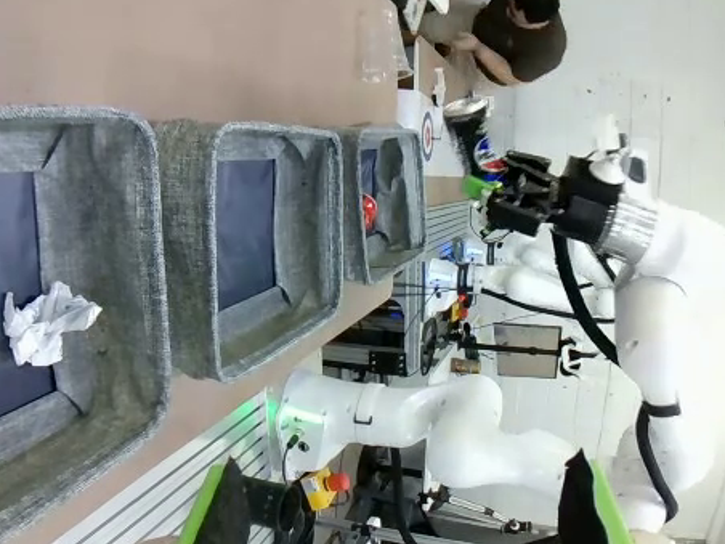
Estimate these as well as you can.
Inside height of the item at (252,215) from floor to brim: 0.078 meters
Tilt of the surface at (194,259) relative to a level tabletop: 89 deg
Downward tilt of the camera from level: 19 deg
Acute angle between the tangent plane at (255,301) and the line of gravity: 81 deg
